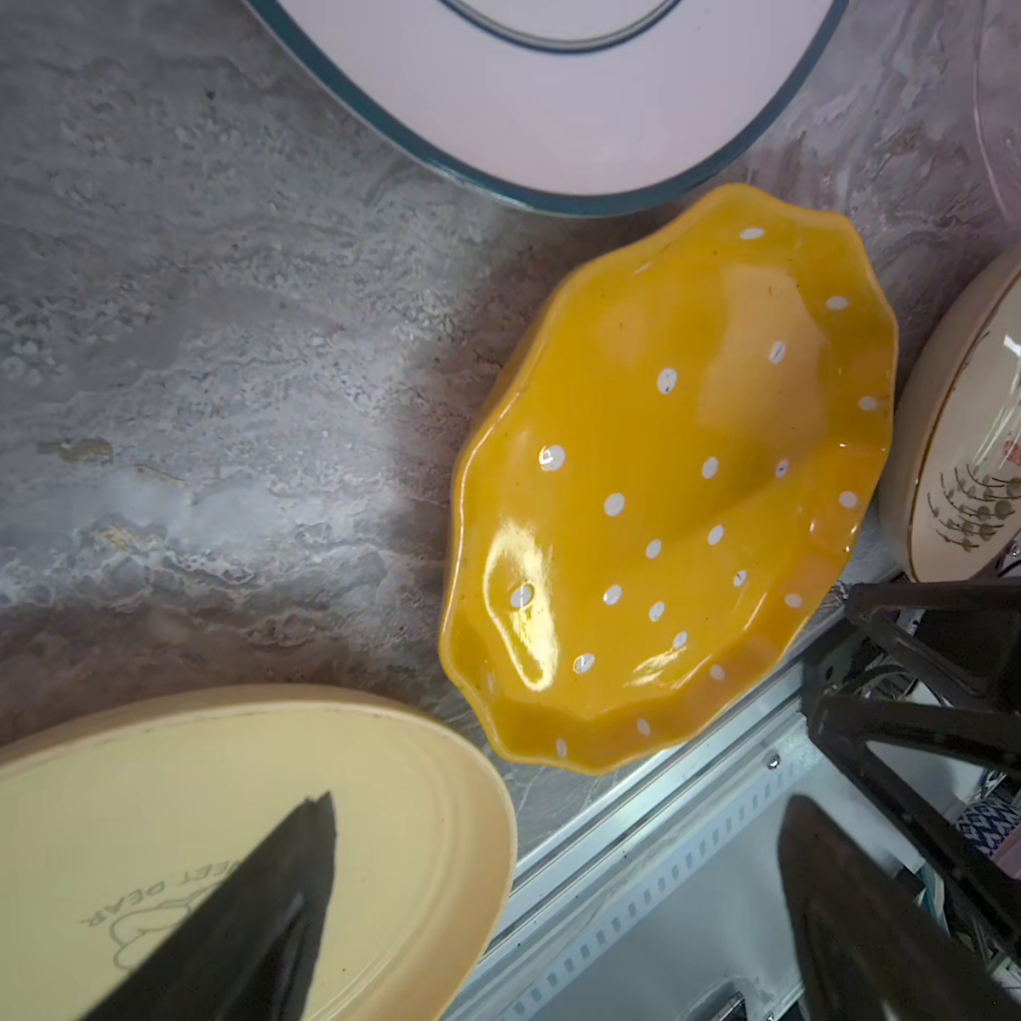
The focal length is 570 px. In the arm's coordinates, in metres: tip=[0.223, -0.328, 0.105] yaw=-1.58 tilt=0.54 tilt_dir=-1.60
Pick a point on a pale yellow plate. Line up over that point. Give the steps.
Pale yellow plate: pixel (11, 866)
Spot straight below the gripper: (384, 551)
Error right in the picture ≈ -0.102 m
Error up in the picture ≈ -0.054 m
Picture right, in the arm's axes = (cos(yaw), sin(yaw)) = (cos(-1.58), sin(-1.58)) = (-0.009, -1.000)
Picture up, in the arm's axes = (-sin(yaw), cos(yaw)) = (1.000, -0.009)
Move = error right × picture right + error up × picture up = -0.102 × (-0.009, -1.000) + (-0.054) × (1.000, -0.009) = (-0.053, 0.102) m
Goal = tip + move = (0.223, -0.328) + (-0.053, 0.102) = (0.170, -0.226) m
Length of the move = √((-0.053)² + 0.102²) = 0.115 m
Already lined up (within 0.02 m)? 0.115 ≥ 0.02, so no
